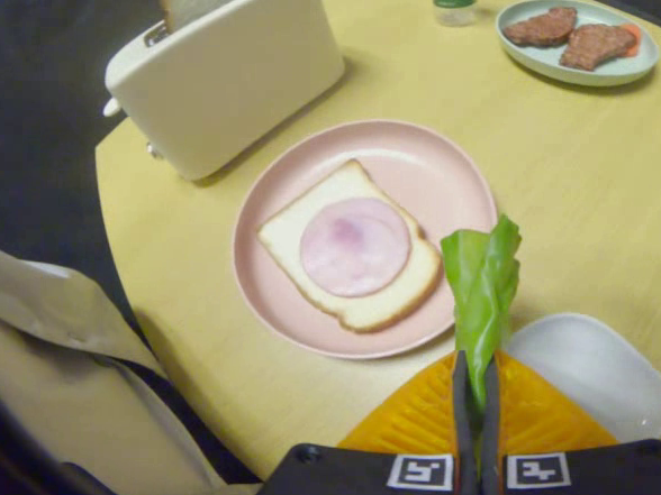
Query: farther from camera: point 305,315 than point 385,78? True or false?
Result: false
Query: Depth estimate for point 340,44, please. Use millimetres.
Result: 450 millimeters
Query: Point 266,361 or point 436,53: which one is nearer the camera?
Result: point 266,361
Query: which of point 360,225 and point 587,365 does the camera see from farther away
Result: point 360,225
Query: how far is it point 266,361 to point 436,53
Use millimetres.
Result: 417 millimeters
